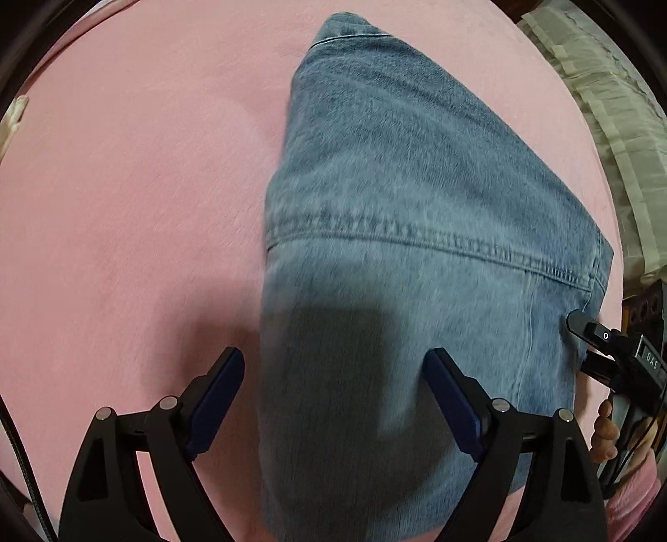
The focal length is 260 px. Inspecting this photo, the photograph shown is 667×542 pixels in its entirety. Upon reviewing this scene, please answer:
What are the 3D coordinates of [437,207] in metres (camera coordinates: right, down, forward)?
(0.064, -0.045, 0.138)

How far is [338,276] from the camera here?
12.3cm

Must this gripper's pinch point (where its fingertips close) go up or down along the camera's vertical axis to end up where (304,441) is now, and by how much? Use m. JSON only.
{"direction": "down", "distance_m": 0.042}

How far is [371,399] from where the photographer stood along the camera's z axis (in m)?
0.115

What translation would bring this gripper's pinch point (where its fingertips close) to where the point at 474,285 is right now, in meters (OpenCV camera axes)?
(0.089, -0.034, 0.008)

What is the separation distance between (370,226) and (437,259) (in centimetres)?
4.3

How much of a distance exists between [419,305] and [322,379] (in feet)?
0.203

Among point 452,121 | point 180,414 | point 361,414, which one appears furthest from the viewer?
point 452,121

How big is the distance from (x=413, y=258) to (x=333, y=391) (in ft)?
0.257

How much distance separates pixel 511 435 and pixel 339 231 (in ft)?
0.373

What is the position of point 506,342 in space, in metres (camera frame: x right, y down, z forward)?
(0.119, 0.040, 0.140)

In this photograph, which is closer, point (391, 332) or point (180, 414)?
point (180, 414)

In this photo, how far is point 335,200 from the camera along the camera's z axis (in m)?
0.125

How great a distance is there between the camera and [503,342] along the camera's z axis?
139 mm

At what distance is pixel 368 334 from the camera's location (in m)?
0.121

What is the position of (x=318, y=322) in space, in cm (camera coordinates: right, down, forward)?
(-0.5, 1.9, 12.0)

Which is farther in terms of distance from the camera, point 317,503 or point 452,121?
point 452,121

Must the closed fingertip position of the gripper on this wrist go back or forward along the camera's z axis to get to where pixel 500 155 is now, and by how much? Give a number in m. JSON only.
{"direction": "forward", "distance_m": 0.031}

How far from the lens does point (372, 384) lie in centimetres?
11.7

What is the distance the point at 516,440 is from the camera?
5.1 cm

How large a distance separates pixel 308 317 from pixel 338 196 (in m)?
0.063

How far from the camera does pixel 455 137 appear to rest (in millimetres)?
153

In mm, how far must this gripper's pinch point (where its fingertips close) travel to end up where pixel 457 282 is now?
82

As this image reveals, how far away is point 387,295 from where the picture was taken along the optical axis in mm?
125

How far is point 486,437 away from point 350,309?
3.26 inches

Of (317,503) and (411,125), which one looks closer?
(317,503)

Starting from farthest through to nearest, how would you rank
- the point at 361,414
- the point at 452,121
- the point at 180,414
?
the point at 452,121
the point at 361,414
the point at 180,414
